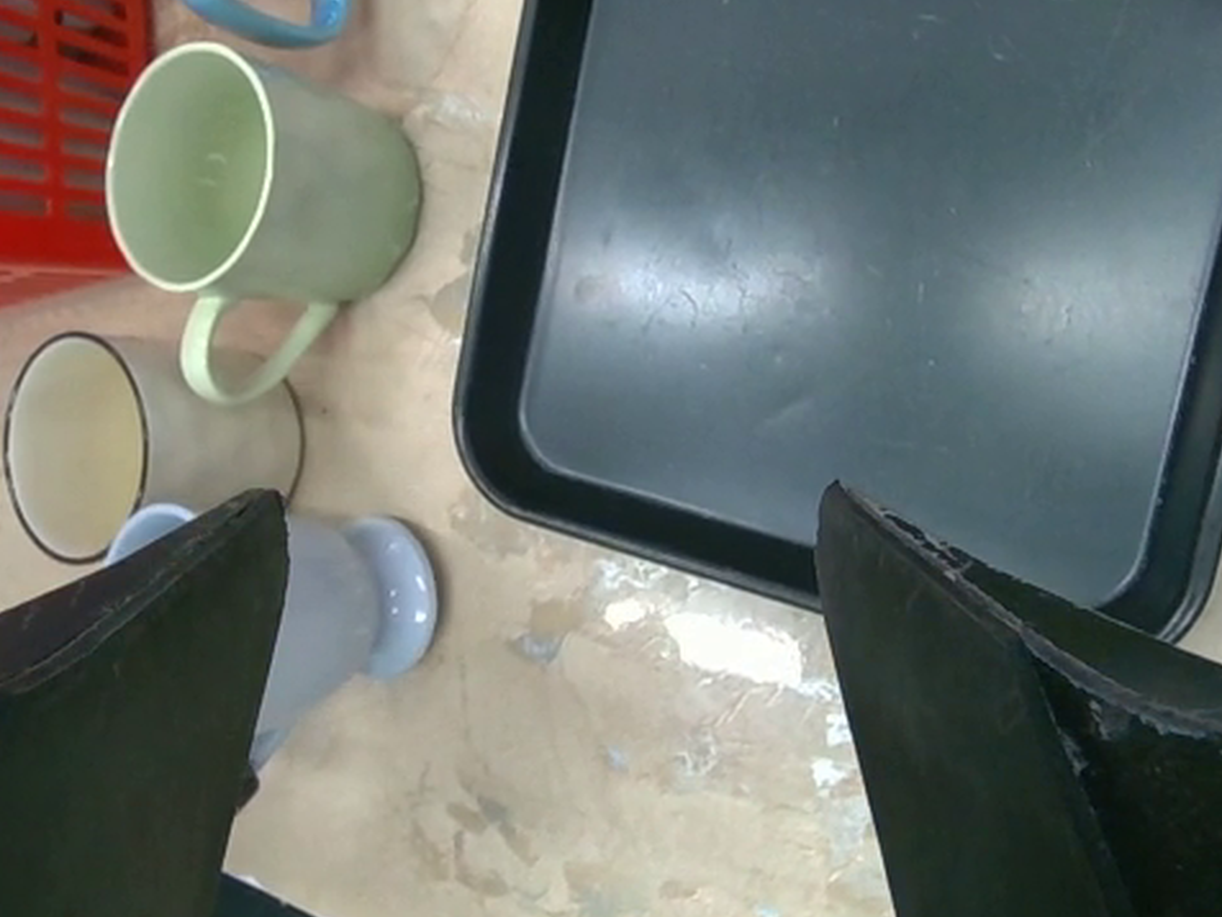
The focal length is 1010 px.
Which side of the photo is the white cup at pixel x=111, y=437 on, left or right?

Left.

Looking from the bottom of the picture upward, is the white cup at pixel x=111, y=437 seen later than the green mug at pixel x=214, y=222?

No.

